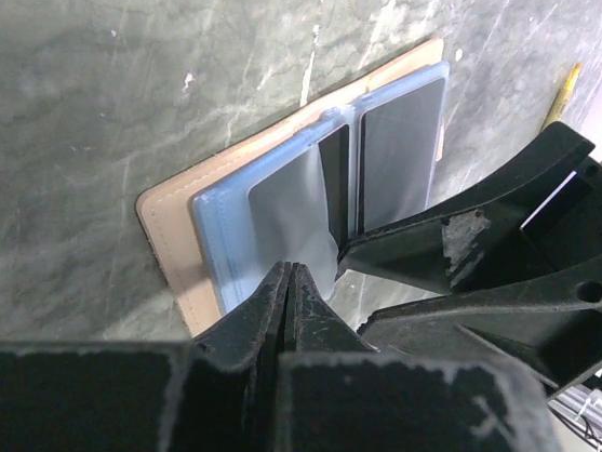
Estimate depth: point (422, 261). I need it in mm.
205
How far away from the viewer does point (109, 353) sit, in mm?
35
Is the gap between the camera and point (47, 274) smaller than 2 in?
No.
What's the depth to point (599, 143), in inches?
24.6
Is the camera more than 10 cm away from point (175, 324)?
Yes.
